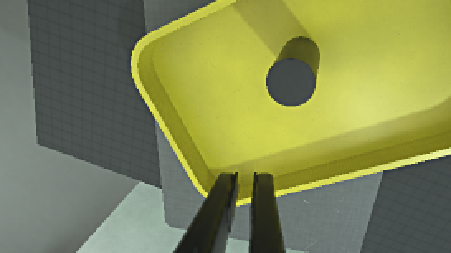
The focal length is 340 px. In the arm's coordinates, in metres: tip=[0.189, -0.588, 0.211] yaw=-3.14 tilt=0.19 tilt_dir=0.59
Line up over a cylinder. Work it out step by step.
Cylinder: pixel (294, 73)
Spot straight below the gripper: (284, 89)
Gap right in the image: about 0.007 m
Gap up in the image: about 0.012 m
Image right, in the arm's axes = (cos(yaw), sin(yaw)) = (cos(-3.14), sin(-3.14)) = (-1.000, -0.002)
Image up, in the arm's axes = (-sin(yaw), cos(yaw)) = (0.002, -1.000)
Move = gap right * image right + gap up * image up = 0.007 * (-1.000, -0.002) + 0.012 * (0.002, -1.000) = (-0.007, -0.012) m
New position = tip + move = (0.189, -0.588) + (-0.007, -0.012) = (0.182, -0.600) m
Distance to move = sqrt((-0.007)^2 + (-0.012)^2) = 0.014 m
Already lined up (within 0.02 m)? 0.014 < 0.02, so yes
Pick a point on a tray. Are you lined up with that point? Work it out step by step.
Tray: pixel (372, 50)
Spot straight below the gripper: (284, 89)
Gap right in the image: about 0.068 m
Gap up in the image: about 0.014 m
Image right, in the arm's axes = (cos(yaw), sin(yaw)) = (cos(-3.14), sin(-3.14)) = (-1.000, -0.002)
Image up, in the arm's axes = (-sin(yaw), cos(yaw)) = (0.002, -1.000)
Move = gap right * image right + gap up * image up = 0.068 * (-1.000, -0.002) + 0.014 * (0.002, -1.000) = (-0.068, -0.014) m
New position = tip + move = (0.189, -0.588) + (-0.068, -0.014) = (0.121, -0.602) m
Distance to move = sqrt((-0.068)^2 + (-0.014)^2) = 0.069 m
Lined up (within 0.02 m)? 0.069 >= 0.02, so no
